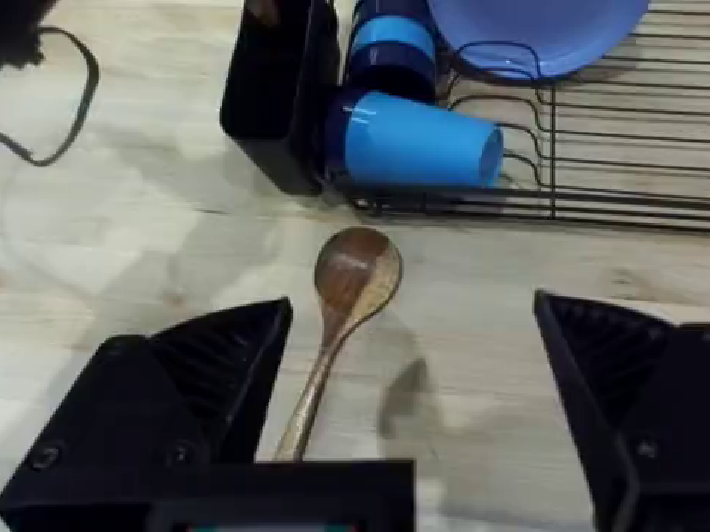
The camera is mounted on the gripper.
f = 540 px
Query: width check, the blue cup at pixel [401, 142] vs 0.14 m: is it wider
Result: no
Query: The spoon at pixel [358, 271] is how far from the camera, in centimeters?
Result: about 44.5 cm
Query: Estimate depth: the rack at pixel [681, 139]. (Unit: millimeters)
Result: about 479 mm
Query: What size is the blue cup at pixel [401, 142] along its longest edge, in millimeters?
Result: about 130 mm
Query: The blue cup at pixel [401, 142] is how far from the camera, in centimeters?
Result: about 38.7 cm
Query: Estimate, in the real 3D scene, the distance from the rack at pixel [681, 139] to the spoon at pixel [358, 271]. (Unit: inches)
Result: about 12.1 in
